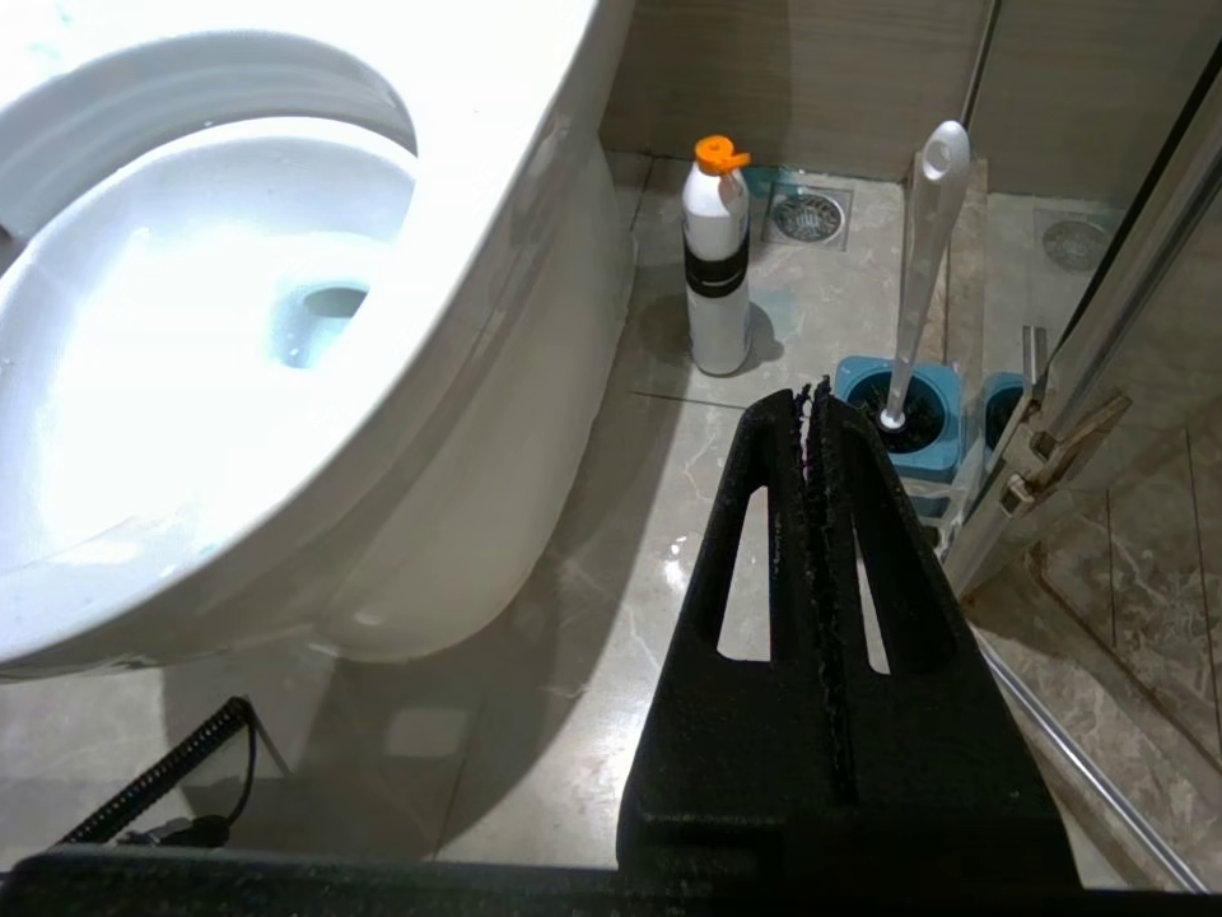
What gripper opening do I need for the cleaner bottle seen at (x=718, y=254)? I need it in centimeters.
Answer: The breadth of the cleaner bottle seen at (x=718, y=254) is about 5.9 centimeters.
